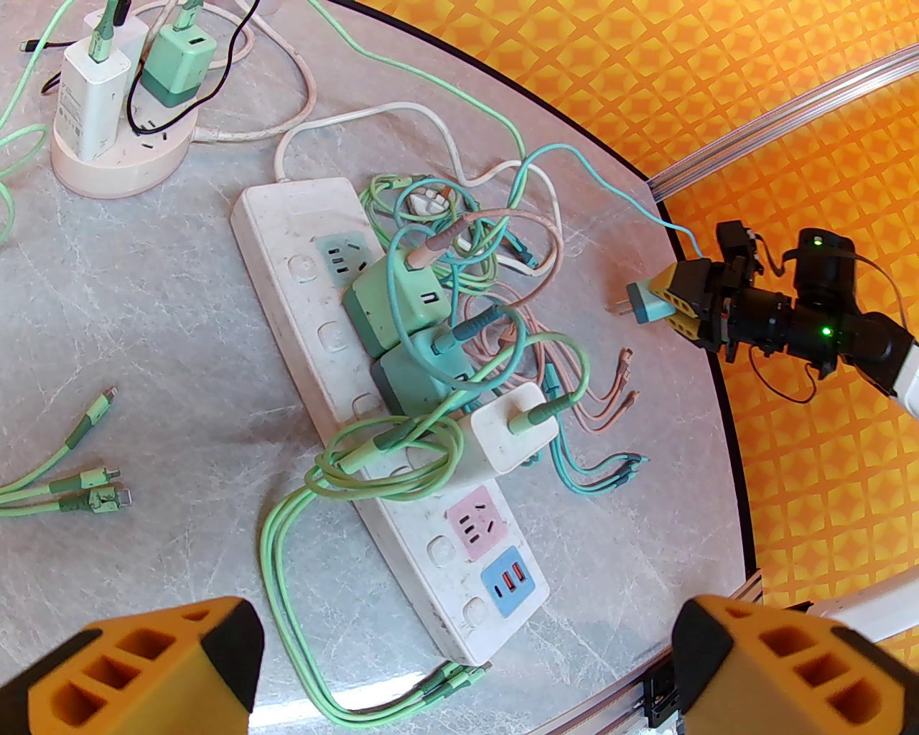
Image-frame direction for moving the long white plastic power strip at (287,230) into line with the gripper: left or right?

right

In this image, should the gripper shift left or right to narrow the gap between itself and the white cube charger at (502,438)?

right

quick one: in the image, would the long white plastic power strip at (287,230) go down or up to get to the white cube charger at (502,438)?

down

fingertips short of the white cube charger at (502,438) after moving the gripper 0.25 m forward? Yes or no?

No

